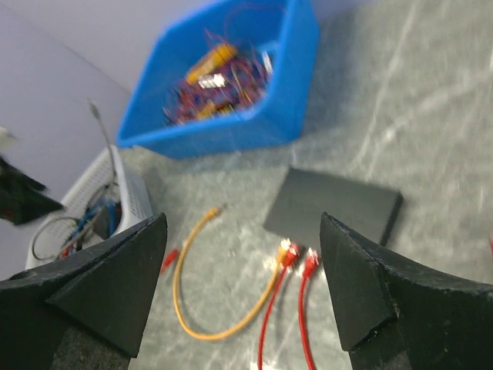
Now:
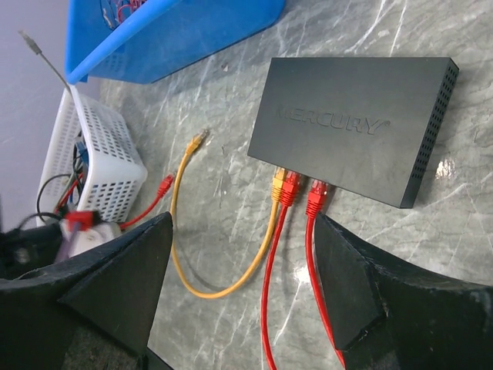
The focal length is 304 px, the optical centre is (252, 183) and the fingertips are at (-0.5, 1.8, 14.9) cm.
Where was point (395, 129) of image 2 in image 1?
[367, 225]
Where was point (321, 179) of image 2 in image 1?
[317, 250]
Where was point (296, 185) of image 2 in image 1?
[296, 253]
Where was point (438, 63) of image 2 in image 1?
[393, 192]
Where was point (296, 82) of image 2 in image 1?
[306, 186]
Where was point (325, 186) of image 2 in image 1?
[318, 256]
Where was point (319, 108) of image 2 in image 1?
[319, 205]
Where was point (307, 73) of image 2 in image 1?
[313, 182]
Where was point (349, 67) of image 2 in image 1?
[340, 184]
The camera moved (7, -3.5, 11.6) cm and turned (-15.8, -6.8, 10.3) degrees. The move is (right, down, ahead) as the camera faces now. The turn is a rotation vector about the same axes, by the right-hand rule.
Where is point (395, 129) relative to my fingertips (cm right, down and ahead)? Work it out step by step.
In image 1: (367, 225)
Lens distortion: small
Without the rotation = (367, 225) rotated by (15.8, 6.8, -10.3) degrees = (410, 115)
Parallax in x = 410 − 395 = 15 px
Pixels from centre = 410 − 252 = 158 px
Depth = (focal length × move right − pixels from centre × move ahead) ÷ parallax = (304 × 7 − 158 × 11.6) ÷ 15 = (2128 − 1832.8) ÷ 15 = 295.2 ÷ 15 = 19.7 cm
Right of the camera = (x − centre x) × depth ÷ focal length = (395 − 252) × 19.7 ÷ 304 = 9.3 cm
Down from the camera = (y − centre y) × depth ÷ focal length = (129 − 183) × 19.7 ÷ 304 = -3.5 cm
Offset = (right, down, depth) − fingertips = (9.3, -3.5, 19.7) − (-0.5, 1.8, 14.9) = (9.8, -5.3, 4.8) cm
If I closed now, would that point be between the fingertips? no
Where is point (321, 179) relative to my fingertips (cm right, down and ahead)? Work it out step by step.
In image 1: (317, 250)
Lens distortion: small
Without the rotation = (317, 250) rotated by (15.8, 6.8, -10.3) degrees = (358, 150)
Parallax in x = 358 − 321 = 37 px
Pixels from centre = 358 − 252 = 106 px
Depth = (focal length × move right − pixels from centre × move ahead) ÷ parallax = (304 × 7 − 106 × 11.6) ÷ 37 = (2128 − 1229.6) ÷ 37 = 898.4 ÷ 37 = 24.3 cm
Right of the camera = (x − centre x) × depth ÷ focal length = (321 − 252) × 24.3 ÷ 304 = 5.5 cm
Down from the camera = (y − centre y) × depth ÷ focal length = (179 − 183) × 24.3 ÷ 304 = -0.3 cm
Offset = (right, down, depth) − fingertips = (5.5, -0.3, 24.3) − (-0.5, 1.8, 14.9) = (6.0, -2.1, 9.4) cm
If I closed now, would that point be between the fingertips? no
